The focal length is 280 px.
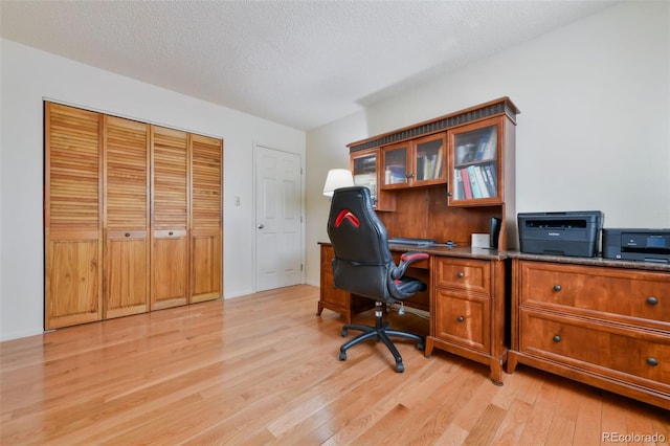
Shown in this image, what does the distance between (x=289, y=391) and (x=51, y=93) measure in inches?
124

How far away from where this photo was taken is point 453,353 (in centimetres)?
189

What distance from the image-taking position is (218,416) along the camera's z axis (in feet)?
4.49

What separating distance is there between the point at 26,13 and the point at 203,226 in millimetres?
2146

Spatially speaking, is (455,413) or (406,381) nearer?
(455,413)

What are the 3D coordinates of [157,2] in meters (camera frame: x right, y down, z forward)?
(-1.18, -1.47, 1.85)

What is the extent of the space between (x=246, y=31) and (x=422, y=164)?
177 cm

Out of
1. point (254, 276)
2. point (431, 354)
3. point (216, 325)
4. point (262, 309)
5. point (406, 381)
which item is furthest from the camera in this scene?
point (254, 276)

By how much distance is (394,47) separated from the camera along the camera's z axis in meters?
2.27

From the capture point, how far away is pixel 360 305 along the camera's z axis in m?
2.73

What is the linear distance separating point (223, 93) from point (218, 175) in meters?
0.95

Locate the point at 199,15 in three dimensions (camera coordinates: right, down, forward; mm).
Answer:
(-950, -1456, 1951)

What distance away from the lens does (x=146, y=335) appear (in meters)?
2.36

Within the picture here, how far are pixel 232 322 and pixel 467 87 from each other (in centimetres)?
308

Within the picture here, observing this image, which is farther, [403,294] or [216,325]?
[216,325]

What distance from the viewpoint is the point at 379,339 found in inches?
86.1

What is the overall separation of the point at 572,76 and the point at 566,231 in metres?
1.19

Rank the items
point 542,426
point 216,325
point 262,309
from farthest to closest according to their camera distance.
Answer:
point 262,309
point 216,325
point 542,426

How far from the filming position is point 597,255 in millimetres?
1591

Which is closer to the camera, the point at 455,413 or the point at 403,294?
the point at 455,413

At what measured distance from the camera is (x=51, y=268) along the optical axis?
243cm

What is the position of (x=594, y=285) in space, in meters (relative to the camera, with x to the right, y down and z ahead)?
(1.37, 0.33, 1.47)

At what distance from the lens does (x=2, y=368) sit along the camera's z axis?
1.80m
